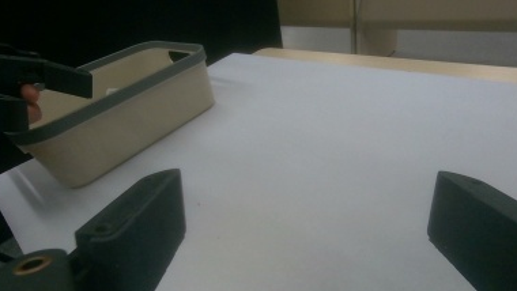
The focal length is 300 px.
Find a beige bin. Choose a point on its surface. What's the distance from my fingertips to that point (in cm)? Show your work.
Where the fingertips would meet: at (301, 180), depth ≈ 11.2 cm
Beige bin: at (151, 84), depth ≈ 38.3 cm
Forward = object depth - fingertip depth = 38.3 - 11.2 = 27.1 cm
Right of the fingertips ≈ -17.3 cm
Down from the fingertips ≈ -10.8 cm
Straight-line distance = √(forward² + right² + down²) = √(27.1² + (-17.3)² + (-10.8)²) = 33.9 cm
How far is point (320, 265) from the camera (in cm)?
22.5
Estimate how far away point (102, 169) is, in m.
0.371
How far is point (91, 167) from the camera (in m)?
0.359
